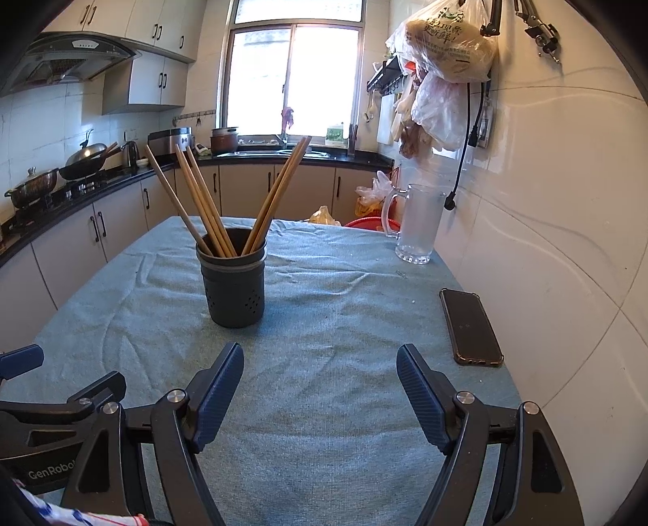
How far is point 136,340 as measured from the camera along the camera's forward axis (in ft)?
0.80

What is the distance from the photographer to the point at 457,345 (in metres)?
0.29

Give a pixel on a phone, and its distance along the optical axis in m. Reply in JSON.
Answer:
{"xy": [472, 327], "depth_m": 0.312}

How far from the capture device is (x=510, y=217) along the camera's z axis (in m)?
0.40

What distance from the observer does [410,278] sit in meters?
0.43

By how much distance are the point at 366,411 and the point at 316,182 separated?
140.4 centimetres

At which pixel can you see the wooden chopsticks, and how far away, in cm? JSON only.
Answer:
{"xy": [202, 202], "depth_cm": 26.4}

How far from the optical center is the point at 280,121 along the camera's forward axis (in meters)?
1.75

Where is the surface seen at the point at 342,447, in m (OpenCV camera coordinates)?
(0.020, 0.146, 0.181)

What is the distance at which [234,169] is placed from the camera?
4.528 feet

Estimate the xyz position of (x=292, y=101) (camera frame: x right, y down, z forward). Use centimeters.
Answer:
(-22.5, -146.0, 165.0)

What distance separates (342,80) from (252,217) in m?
1.35

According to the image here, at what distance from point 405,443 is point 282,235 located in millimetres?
457

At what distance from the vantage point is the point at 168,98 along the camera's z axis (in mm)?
1292

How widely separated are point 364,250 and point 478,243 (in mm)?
304

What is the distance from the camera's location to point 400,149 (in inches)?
37.77

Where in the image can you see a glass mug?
[417,222]

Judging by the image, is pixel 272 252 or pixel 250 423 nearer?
pixel 250 423

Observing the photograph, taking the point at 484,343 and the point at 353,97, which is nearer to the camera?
the point at 484,343

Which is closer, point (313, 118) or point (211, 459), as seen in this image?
point (211, 459)
